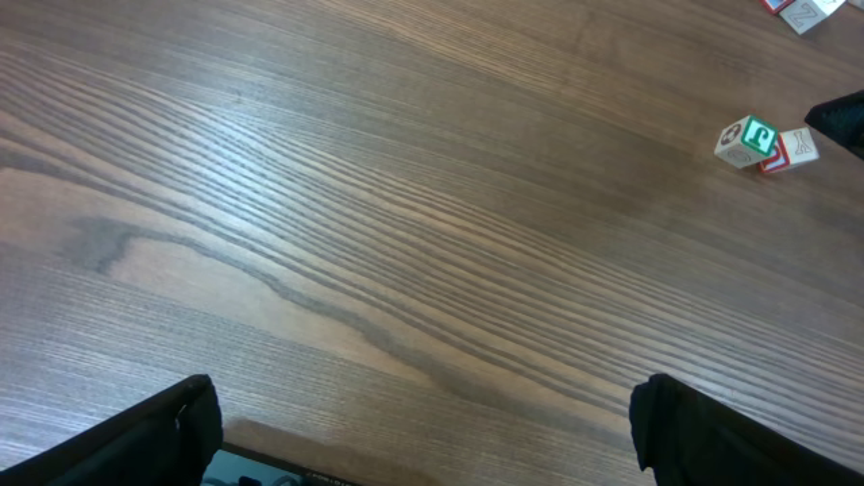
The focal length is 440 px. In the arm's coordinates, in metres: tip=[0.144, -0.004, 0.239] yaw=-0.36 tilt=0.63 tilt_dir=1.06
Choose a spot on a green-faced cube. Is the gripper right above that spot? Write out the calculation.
Green-faced cube: at (748, 137)
Going straight down, the gripper lands at: (397, 340)
Gap right in the picture ≈ 0.295 m
Gap up in the picture ≈ 0.173 m
Picture right, in the arm's axes = (cos(yaw), sin(yaw)) = (cos(-0.36), sin(-0.36)) = (0.936, -0.352)
Picture up, in the arm's axes = (-sin(yaw), cos(yaw)) = (0.352, 0.936)
Move = gap right × picture right + gap up × picture up = 0.295 × (0.936, -0.352) + 0.173 × (0.352, 0.936) = (0.337, 0.058) m
Goal = tip + move = (0.144, -0.004) + (0.337, 0.058) = (0.481, 0.054) m
Distance to move = √(0.337² + 0.058²) = 0.342 m
Lined up (within 0.02 m)? 0.342 ≥ 0.02, so no
